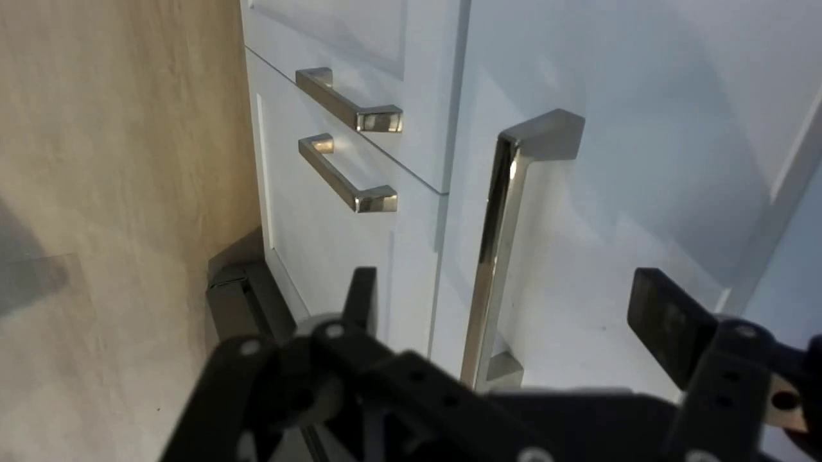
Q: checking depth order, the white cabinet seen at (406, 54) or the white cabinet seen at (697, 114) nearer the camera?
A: the white cabinet seen at (697, 114)
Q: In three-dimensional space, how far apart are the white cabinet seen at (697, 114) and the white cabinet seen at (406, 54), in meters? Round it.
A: 0.19 m
